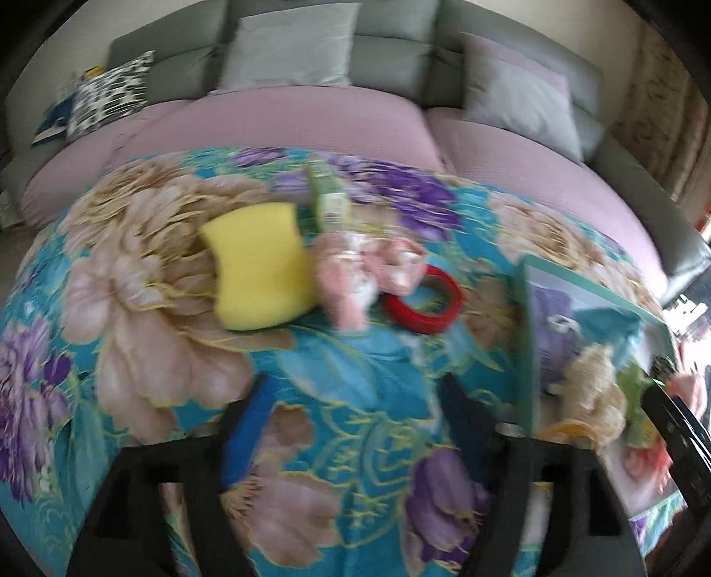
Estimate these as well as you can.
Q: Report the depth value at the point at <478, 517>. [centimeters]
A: About 12.0 centimeters.
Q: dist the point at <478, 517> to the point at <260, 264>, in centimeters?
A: About 21.7 centimeters.
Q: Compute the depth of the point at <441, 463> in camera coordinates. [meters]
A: About 0.140 meters.
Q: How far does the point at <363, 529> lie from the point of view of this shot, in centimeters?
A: About 11.5 centimeters.
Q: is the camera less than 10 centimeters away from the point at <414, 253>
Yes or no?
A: No.
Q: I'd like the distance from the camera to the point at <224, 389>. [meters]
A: About 0.151 meters.
